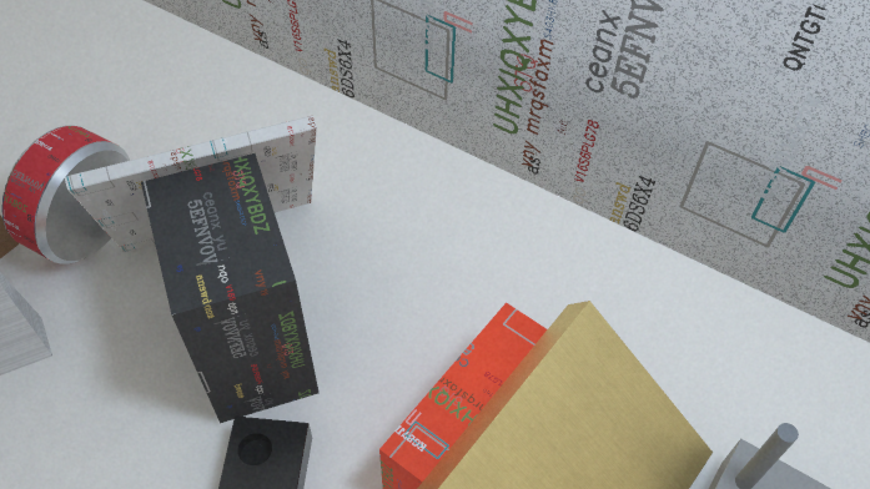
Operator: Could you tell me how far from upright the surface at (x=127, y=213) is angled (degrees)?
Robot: 23
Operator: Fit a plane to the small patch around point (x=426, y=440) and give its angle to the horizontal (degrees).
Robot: 0
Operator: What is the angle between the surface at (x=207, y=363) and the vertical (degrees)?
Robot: 0
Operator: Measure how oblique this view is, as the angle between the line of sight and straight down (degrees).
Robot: 34
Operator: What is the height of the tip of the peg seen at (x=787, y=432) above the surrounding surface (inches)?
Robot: 3
